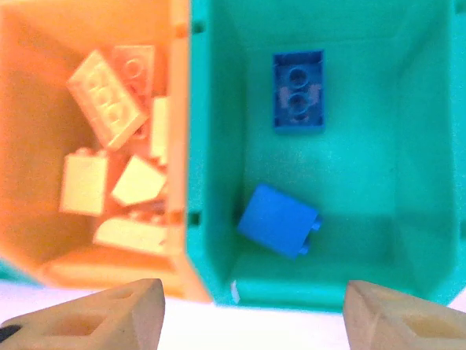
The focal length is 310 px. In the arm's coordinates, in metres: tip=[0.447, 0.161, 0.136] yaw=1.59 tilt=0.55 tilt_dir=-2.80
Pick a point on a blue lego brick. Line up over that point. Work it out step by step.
Blue lego brick: at (277, 221)
Going straight down, the gripper lands at: (281, 250)
Offset right in the image ≈ -0.002 m
Offset up in the image ≈ 0.017 m
Image right, in the arm's axes = (cos(yaw), sin(yaw)) = (cos(1.59), sin(1.59)) = (-0.019, 1.000)
Image up, in the arm's axes = (-sin(yaw), cos(yaw)) = (-1.000, -0.019)
Move = offset right × image right + offset up × image up = -0.002 × (-0.019, 1.000) + 0.017 × (-1.000, -0.019) = (-0.017, -0.002) m
Goal = tip + move = (0.447, 0.161) + (-0.017, -0.002) = (0.430, 0.159) m
Distance to move = √((-0.017)² + (-0.002)²) = 0.017 m
Lined up already (within 0.02 m)? 0.017 < 0.02, so yes
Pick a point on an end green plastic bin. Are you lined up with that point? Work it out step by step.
End green plastic bin: at (388, 175)
Going straight down, the gripper lands at: (281, 250)
Offset right in the image ≈ 0.066 m
Offset up in the image ≈ 0.045 m
Image right, in the arm's axes = (cos(yaw), sin(yaw)) = (cos(1.59), sin(1.59)) = (-0.019, 1.000)
Image up, in the arm's axes = (-sin(yaw), cos(yaw)) = (-1.000, -0.019)
Move = offset right × image right + offset up × image up = 0.066 × (-0.019, 1.000) + 0.045 × (-1.000, -0.019) = (-0.046, 0.065) m
Goal = tip + move = (0.447, 0.161) + (-0.046, 0.065) = (0.401, 0.226) m
Distance to move = √((-0.046)² + 0.065²) = 0.080 m
Lined up (within 0.02 m)? 0.080 ≥ 0.02, so no
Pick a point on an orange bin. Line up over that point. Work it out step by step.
Orange bin: at (49, 34)
Going straight down, the gripper lands at: (281, 250)
Offset right in the image ≈ -0.144 m
Offset up in the image ≈ 0.134 m
Image right, in the arm's axes = (cos(yaw), sin(yaw)) = (cos(1.59), sin(1.59)) = (-0.019, 1.000)
Image up, in the arm's axes = (-sin(yaw), cos(yaw)) = (-1.000, -0.019)
Move = offset right × image right + offset up × image up = -0.144 × (-0.019, 1.000) + 0.134 × (-1.000, -0.019) = (-0.131, -0.147) m
Goal = tip + move = (0.447, 0.161) + (-0.131, -0.147) = (0.316, 0.014) m
Distance to move = √((-0.131)² + (-0.147)²) = 0.197 m
Lined up already (within 0.02 m)? 0.197 ≥ 0.02, so no
